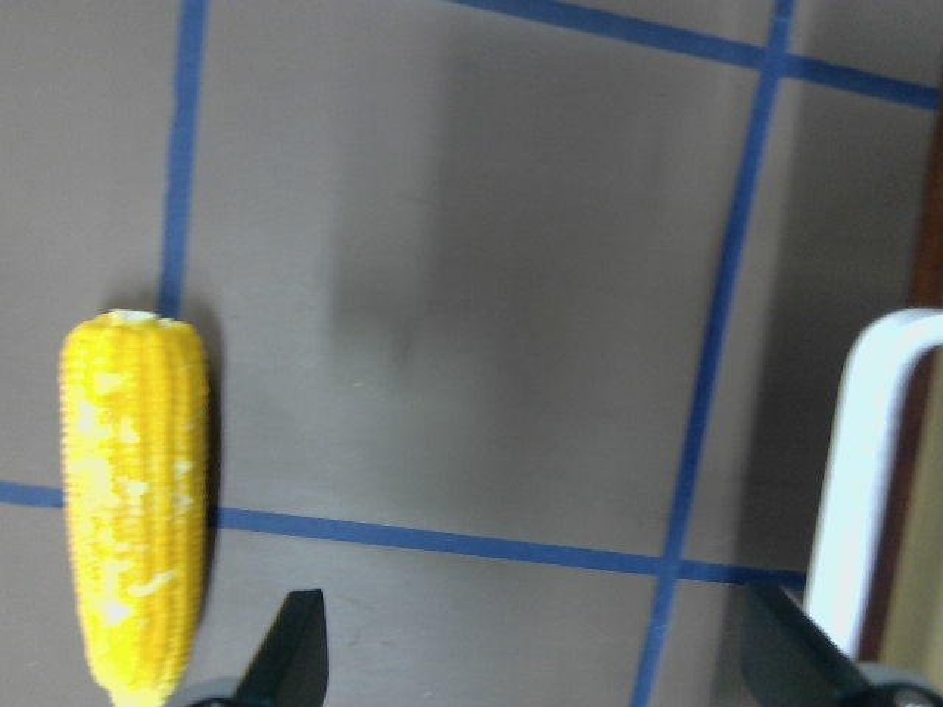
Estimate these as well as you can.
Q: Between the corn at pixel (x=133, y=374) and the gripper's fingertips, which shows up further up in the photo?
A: the corn at pixel (x=133, y=374)
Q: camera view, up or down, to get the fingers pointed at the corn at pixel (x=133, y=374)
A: up
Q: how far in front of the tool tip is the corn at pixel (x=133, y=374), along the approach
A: about 9.2 cm
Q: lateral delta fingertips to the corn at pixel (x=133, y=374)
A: left 13.7 cm
